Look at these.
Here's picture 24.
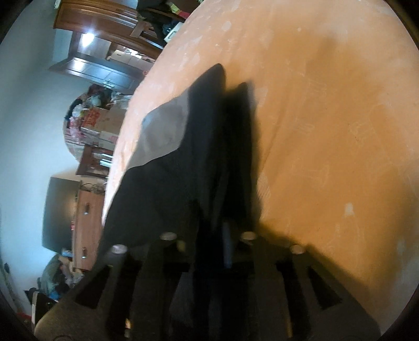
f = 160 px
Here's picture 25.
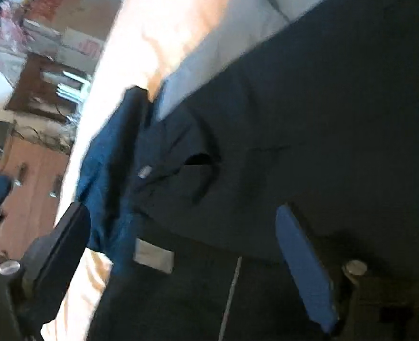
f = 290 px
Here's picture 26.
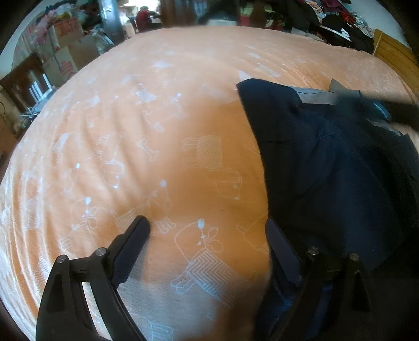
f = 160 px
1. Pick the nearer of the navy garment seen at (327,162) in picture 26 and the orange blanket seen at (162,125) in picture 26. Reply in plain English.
The navy garment, by the look of it.
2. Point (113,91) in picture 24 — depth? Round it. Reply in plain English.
About 1.8 m.
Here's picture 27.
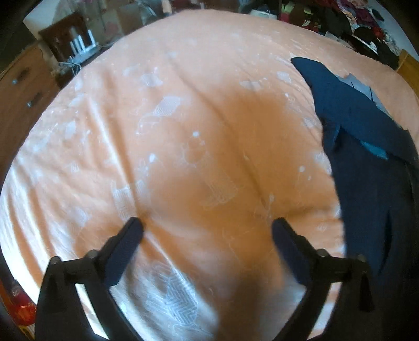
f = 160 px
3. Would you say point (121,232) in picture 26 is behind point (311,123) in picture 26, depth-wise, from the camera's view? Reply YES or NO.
NO
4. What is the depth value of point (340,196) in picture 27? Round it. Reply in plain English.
Point (340,196) in picture 27 sits about 0.1 m away.
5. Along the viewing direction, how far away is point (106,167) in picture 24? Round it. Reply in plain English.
About 1.6 m.
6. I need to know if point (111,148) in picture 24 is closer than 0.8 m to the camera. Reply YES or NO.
NO
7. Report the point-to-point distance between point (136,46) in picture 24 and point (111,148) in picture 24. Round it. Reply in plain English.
The distance is about 1.3 m.
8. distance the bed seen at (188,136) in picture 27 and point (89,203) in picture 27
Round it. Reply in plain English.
That's roughly 0.1 m.
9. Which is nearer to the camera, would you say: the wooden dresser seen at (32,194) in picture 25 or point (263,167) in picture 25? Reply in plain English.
Looks like point (263,167) in picture 25.
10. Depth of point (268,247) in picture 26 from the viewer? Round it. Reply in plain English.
That's 0.1 m.
